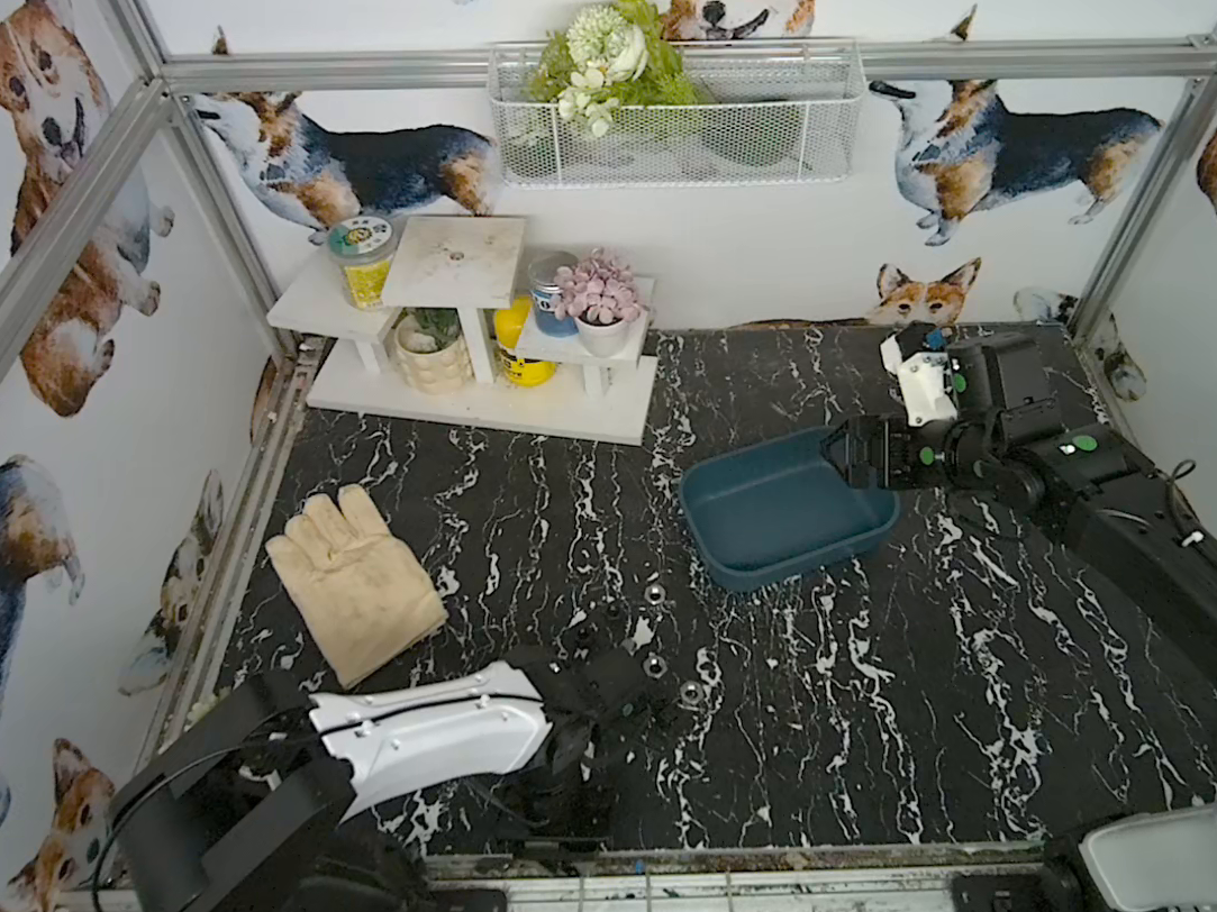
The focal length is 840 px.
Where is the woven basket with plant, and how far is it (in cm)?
(434, 356), 110.5 cm
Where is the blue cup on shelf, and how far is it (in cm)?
(543, 267), 98.7 cm
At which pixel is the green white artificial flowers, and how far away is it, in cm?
(619, 51), 78.6 cm
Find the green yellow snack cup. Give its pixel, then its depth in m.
(362, 244), 0.998 m
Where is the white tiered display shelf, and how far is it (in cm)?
(471, 327), 108.9 cm
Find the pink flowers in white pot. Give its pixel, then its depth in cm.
(596, 293), 91.2 cm
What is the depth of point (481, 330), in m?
1.10
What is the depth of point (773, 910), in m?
0.77
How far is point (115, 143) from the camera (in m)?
0.84
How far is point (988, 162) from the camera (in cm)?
107.9
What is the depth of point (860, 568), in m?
0.99
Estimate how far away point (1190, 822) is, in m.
0.55
